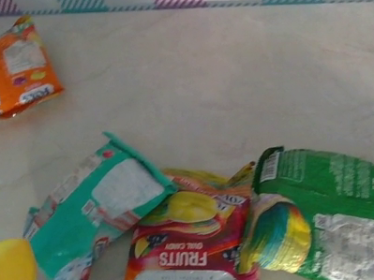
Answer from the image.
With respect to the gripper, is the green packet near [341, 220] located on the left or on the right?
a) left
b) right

b

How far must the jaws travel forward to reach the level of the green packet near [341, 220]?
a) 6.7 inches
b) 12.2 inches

a

